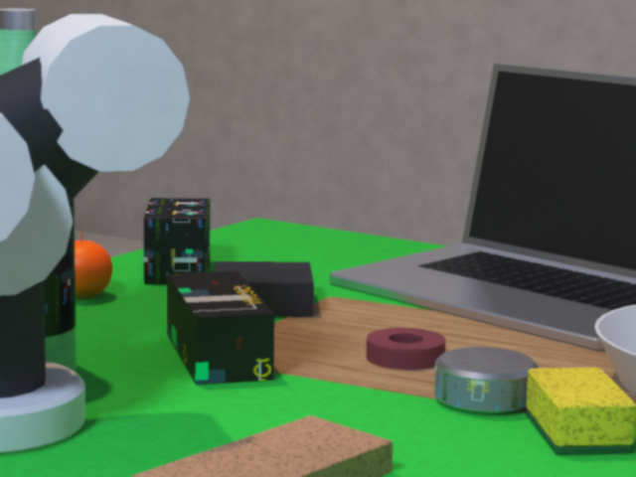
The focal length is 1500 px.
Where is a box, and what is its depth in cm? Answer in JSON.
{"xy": [176, 238], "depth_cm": 160.8}
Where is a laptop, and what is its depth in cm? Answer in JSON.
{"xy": [536, 213], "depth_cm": 172.8}
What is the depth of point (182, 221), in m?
1.604
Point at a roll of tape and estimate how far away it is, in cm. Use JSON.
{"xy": [404, 348], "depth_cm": 132.8}
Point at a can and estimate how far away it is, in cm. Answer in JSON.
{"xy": [483, 380], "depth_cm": 120.3}
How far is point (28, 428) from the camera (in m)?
1.105
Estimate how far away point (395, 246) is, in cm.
182.6
